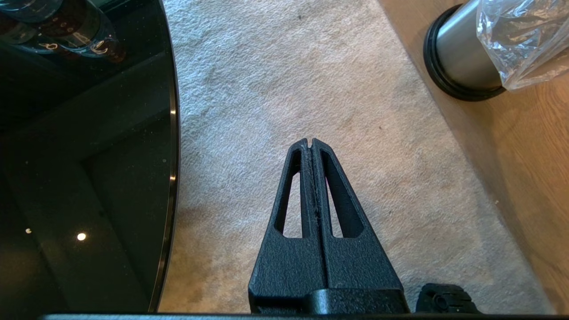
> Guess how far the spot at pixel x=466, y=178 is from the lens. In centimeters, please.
The depth is 66.3 centimeters.
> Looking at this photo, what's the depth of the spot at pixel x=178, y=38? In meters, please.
Estimated at 0.663 meters.
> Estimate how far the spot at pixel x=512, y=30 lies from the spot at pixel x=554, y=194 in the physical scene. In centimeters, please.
I'd say 47.3 centimeters.
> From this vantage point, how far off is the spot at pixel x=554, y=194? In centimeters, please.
That's 66.9 centimeters.
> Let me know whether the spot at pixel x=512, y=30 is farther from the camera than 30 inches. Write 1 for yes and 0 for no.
0
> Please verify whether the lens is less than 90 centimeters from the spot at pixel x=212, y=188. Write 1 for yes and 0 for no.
1
